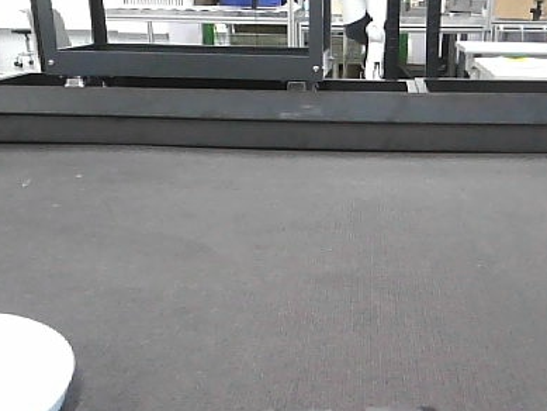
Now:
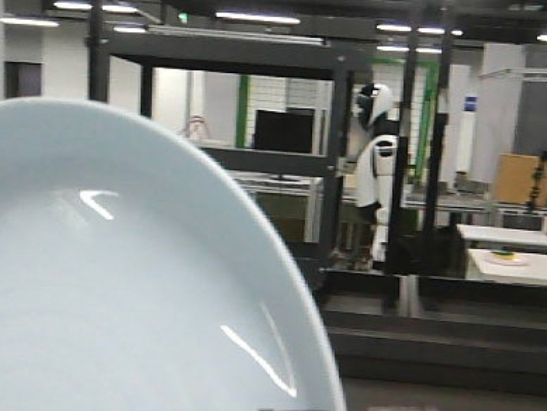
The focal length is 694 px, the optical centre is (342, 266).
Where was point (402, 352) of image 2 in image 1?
[422, 117]
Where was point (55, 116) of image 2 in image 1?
out of view
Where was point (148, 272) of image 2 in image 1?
out of view
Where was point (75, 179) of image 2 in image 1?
out of view
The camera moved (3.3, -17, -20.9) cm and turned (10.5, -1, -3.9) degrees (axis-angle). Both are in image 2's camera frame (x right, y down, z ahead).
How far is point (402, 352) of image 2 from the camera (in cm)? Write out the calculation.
Same point in image 1: (422, 117)
Lens distortion: small
Without the rotation = (422, 117) rotated by (-10.5, 1, 3.9) degrees = (438, 252)
Parallax in y = 252 - 352 = -100 px
Pixels from centre = 252 - 266 = -14 px
Depth = (focal length * move down - pixels from centre * move ahead) / parallax = (694 * (-17) - (-14) * (-20.9)) / (-100) = (-11798 - 292.6) / (-100) = -12090.6 / (-100) = 120.9 cm
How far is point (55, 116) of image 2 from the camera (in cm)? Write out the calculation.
Same point in image 1: out of view, so can't triangulate
Estimated depth ~ 16.1 cm
